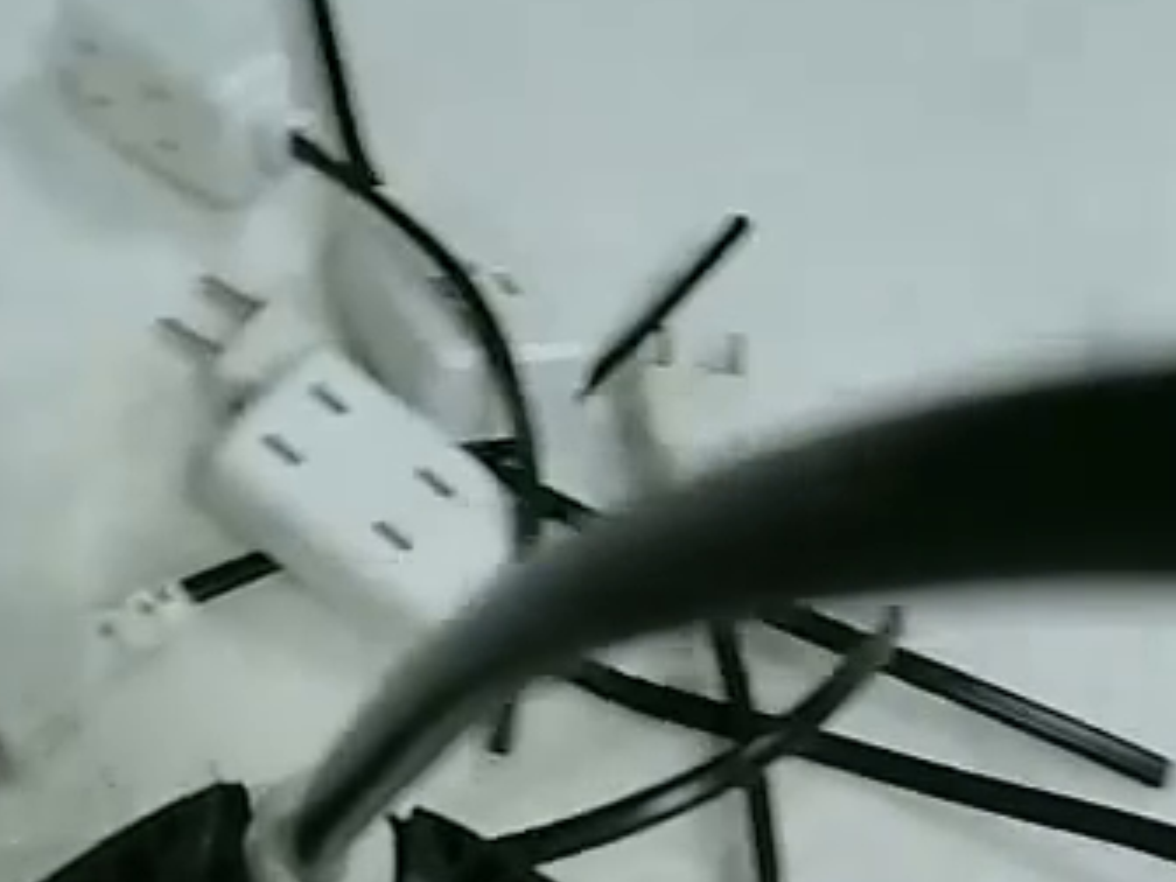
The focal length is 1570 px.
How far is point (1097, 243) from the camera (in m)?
0.298
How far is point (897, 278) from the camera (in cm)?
29.3
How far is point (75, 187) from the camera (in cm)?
30.3
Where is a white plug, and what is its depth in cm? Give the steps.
Location: (166, 78)
Edge pixels: (60, 3), (285, 163)
Apparent span = √((285 - 60)² + (163 - 3)²) = 276 px
Physical span ≈ 5.2 cm
Depth = focal length · physical span / apparent span = 1570 · 5.2 / 276 = 29.6 cm
